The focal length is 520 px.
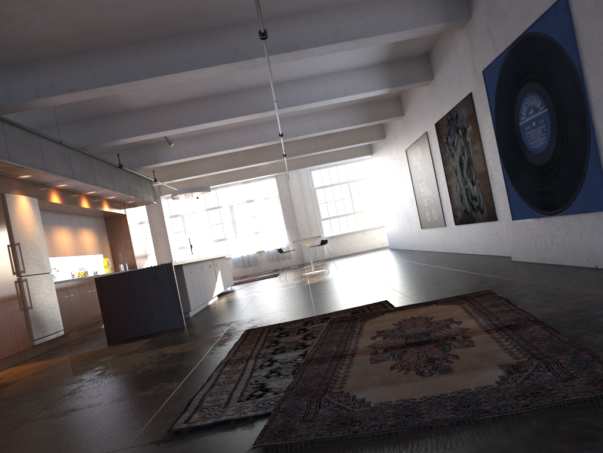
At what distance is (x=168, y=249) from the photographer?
724 inches

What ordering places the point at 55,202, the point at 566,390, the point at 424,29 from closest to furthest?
the point at 566,390, the point at 424,29, the point at 55,202

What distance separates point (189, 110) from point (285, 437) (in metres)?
8.68

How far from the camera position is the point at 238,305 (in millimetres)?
9148

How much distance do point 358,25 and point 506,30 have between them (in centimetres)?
199

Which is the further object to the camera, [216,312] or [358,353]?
[216,312]

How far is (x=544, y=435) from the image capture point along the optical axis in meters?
1.91

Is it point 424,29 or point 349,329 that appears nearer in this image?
point 349,329

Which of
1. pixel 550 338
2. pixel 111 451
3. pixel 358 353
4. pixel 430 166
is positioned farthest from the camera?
pixel 430 166

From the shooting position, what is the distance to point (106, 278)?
7603 mm

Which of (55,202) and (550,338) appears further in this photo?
(55,202)

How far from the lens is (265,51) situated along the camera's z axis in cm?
640

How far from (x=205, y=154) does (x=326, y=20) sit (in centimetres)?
650

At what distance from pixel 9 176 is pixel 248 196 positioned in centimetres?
1379

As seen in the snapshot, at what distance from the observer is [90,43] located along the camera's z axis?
682 cm

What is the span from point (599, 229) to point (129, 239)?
35.8 feet

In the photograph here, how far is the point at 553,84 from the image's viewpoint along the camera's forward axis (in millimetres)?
5513

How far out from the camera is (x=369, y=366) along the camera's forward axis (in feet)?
10.6

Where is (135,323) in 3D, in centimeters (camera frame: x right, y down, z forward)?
(-274, 125, 761)

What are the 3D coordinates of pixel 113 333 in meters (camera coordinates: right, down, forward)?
(-3.06, 1.39, 7.60)

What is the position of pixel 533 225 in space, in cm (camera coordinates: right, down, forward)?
(268, -16, 667)

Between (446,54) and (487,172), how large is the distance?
2369 mm

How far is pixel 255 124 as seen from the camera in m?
12.9
